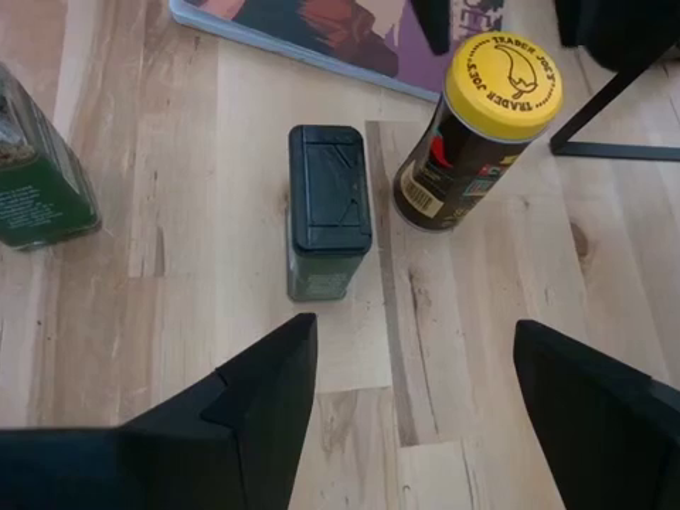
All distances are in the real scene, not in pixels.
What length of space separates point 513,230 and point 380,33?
0.533 feet

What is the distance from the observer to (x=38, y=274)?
0.794ft

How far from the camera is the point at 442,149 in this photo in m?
0.21

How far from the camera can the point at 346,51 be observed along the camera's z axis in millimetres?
304

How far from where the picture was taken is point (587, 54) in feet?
1.13

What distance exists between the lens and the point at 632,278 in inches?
11.24

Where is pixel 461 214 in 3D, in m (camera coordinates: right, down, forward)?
(0.070, -0.023, 0.257)

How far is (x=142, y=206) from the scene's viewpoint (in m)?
0.26

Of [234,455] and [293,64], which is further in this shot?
[293,64]

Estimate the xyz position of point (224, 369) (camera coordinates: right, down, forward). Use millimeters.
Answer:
(-19, 19, 77)

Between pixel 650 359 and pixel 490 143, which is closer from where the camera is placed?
pixel 490 143

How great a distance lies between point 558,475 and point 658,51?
231 mm

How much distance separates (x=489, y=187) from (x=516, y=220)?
0.243 ft

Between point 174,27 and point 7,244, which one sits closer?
point 7,244

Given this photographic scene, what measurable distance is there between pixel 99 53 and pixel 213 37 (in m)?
0.07

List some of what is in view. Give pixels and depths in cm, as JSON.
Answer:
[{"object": "black-topped tin", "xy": [325, 210], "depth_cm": 18.2}]

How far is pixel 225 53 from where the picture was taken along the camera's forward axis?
300 millimetres

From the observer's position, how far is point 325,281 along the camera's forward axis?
216 millimetres
